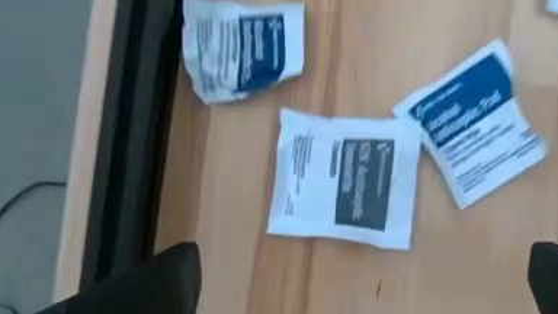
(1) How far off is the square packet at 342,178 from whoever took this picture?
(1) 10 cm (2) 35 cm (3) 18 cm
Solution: 3
